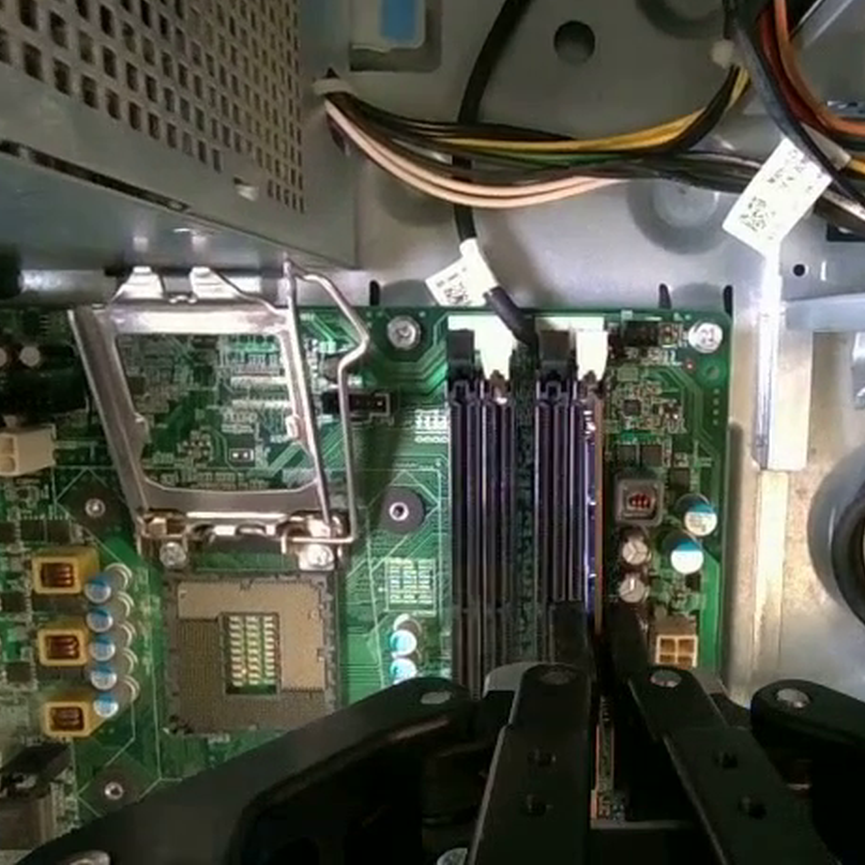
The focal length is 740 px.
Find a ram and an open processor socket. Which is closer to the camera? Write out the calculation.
Ram: pixel (582, 528), depth ≈ 16.2 cm
Open processor socket: pixel (242, 659), depth ≈ 18.6 cm
Depths: 16.2 < 18.6
Closer: ram
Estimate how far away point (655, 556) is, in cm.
18.0
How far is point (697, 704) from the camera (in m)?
0.110
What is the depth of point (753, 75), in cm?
12.8
